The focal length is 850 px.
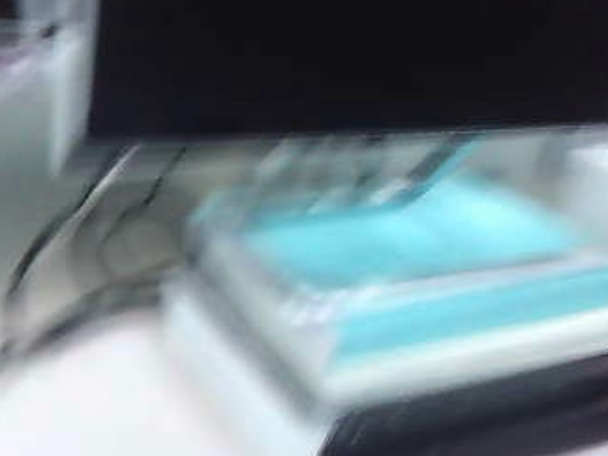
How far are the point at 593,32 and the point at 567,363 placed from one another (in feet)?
0.72

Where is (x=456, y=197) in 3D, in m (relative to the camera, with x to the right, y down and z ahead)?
(0.120, -0.024, 0.680)

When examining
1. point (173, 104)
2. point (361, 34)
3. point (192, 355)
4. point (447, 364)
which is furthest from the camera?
point (192, 355)

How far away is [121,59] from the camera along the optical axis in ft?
1.30

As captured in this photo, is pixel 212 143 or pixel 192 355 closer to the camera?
pixel 212 143

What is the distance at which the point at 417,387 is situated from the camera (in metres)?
0.51

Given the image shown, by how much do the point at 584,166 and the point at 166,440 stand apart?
471mm

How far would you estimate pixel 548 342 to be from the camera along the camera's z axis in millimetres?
565

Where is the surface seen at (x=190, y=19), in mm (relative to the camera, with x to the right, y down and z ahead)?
(-55, -101, 408)

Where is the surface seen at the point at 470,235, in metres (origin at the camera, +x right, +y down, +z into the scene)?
(0.118, 0.005, 0.615)

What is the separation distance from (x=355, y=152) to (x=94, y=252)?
21.0cm

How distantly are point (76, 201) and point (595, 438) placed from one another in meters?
0.38

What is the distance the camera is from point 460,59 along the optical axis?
1.708ft

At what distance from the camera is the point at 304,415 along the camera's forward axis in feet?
1.56

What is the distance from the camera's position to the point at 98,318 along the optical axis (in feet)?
2.04

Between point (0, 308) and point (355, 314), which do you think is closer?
point (355, 314)

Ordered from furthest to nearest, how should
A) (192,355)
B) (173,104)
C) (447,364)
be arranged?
(192,355) → (447,364) → (173,104)

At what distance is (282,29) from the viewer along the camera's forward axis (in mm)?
440

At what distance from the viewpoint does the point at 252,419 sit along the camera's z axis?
0.52m

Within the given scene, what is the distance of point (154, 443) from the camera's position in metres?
0.51

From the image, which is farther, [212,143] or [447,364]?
[447,364]

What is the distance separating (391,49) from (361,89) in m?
0.03

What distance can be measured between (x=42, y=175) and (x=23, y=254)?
61 millimetres
